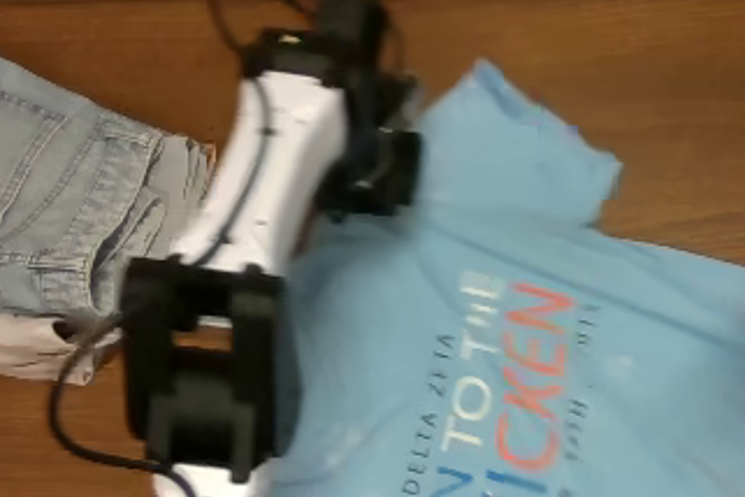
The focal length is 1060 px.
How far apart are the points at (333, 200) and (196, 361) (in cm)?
30.8
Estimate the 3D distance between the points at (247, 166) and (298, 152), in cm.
4.0
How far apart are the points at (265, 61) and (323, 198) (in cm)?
19.9
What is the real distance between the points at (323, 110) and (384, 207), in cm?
20.9
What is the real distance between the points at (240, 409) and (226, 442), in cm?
2.6
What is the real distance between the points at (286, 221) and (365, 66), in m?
0.15
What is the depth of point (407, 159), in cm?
90.1
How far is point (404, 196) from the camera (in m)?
0.89
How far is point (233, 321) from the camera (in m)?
0.60
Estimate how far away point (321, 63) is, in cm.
71.7
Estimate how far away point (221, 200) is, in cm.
63.7
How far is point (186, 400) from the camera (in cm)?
62.6
